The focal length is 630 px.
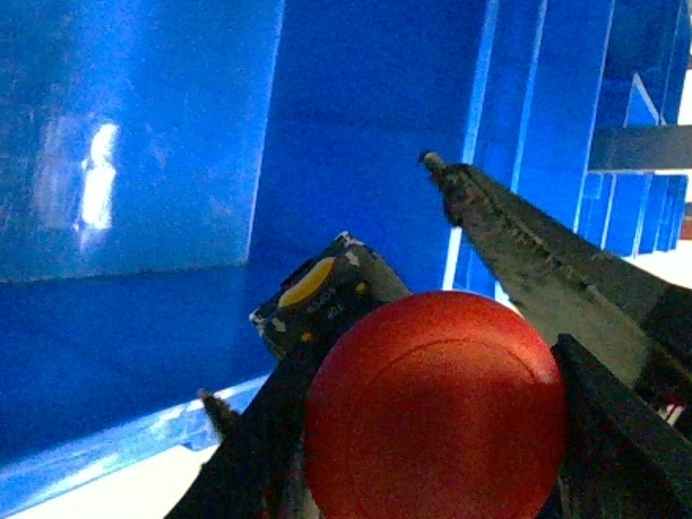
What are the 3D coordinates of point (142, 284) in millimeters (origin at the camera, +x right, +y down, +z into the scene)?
(-117, 14, 367)

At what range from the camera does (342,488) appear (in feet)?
0.27

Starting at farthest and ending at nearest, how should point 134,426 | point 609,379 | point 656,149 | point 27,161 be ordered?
point 656,149
point 27,161
point 134,426
point 609,379

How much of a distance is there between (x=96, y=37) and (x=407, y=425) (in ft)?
1.09

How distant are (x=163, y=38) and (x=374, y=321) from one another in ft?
1.15

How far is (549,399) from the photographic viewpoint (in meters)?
0.09

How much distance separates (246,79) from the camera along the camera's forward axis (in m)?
0.44

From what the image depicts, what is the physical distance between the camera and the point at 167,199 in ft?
1.32

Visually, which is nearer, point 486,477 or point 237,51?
point 486,477

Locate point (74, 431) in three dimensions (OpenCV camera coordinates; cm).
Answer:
(-8.0, 5.1, 19.1)

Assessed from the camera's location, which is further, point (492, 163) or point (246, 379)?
point (492, 163)

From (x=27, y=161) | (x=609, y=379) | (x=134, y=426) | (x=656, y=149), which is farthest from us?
(x=656, y=149)

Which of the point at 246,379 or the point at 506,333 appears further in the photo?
the point at 246,379

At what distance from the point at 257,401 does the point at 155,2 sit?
0.36 meters

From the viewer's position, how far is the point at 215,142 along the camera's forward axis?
428 millimetres

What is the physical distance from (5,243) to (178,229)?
11.3cm

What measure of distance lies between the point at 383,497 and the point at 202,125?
1.209 feet

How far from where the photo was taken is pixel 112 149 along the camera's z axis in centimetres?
36.4

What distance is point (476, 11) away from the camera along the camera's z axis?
0.39 m

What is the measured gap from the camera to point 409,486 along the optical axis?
8.4 cm

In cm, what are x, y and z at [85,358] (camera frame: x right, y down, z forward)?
(-10.1, 3.8, 24.8)

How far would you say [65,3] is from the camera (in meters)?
0.33

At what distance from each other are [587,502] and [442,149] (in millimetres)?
346
